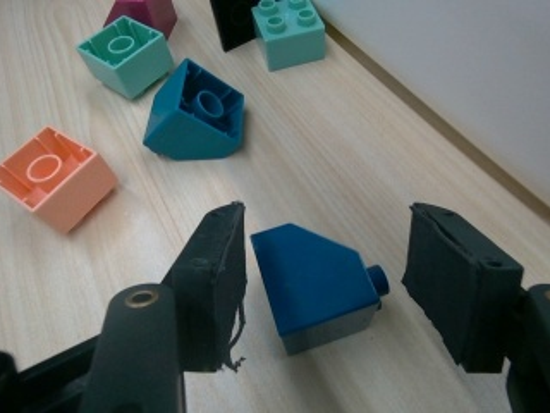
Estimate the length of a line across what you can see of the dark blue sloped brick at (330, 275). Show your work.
Physical span ≈ 2.8 cm
Edge pixels: (268, 295), (365, 265)
Apparent span = sqrt((365 - 268)^2 + (295 - 265)^2) = 102 px
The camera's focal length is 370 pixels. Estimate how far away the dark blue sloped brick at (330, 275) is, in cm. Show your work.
Depth = focal length * physical span / apparent span = 370 * 2.8 / 102 = 10.2 cm
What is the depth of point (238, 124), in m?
0.168
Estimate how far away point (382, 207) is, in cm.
15.1
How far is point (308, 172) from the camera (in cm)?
16.3
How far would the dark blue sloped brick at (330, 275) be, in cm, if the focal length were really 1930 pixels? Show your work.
Depth = focal length * physical span / apparent span = 1930 * 2.8 / 102 = 53.0 cm
